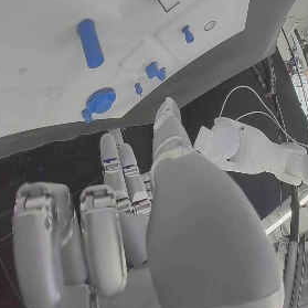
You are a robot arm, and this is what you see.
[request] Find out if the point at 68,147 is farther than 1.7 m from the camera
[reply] no
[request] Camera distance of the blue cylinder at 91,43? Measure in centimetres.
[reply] 11.9 cm
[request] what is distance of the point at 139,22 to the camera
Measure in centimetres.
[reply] 16.3 cm
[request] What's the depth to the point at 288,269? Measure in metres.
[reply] 0.321 m
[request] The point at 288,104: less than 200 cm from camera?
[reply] yes
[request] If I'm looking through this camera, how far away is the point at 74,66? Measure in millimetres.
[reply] 171 mm
